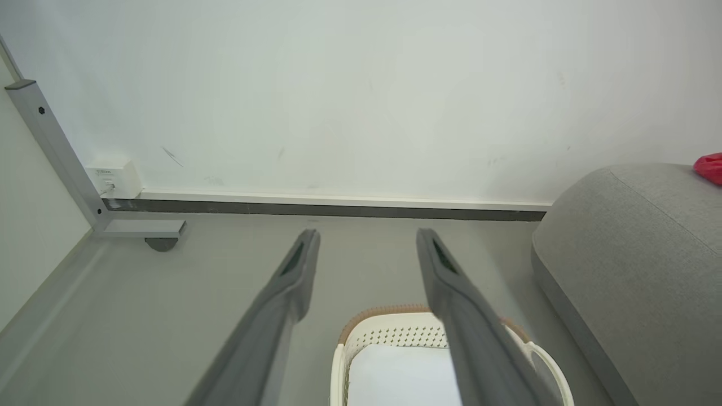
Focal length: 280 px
Depth check: is the grey metal post @ [53, 147] in front of pixel [646, 373] from the camera's point of view?
=> No.
Which is further off, pixel [118, 388] or pixel [432, 200]?
=> pixel [432, 200]
Distance of pixel [130, 385] from the lens (millimeters)? Leave out the unit.
=> 450
Order pixel [327, 193] and pixel [562, 258] by distance to the camera: which is closest?
=> pixel [562, 258]
what depth is pixel [387, 272] at
Report lengths in millimeters. Leave out the unit.
=> 693
